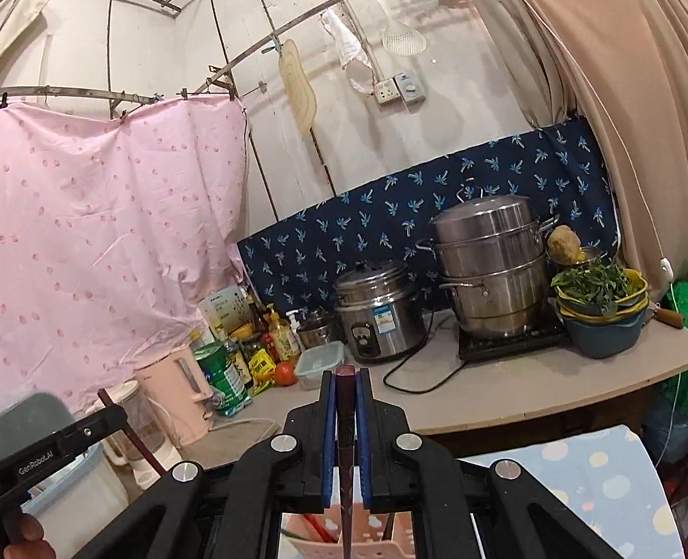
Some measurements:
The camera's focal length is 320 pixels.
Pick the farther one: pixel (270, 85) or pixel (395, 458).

pixel (270, 85)

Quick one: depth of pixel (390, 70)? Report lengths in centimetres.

104.8

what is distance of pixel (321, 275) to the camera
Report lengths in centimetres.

125.8

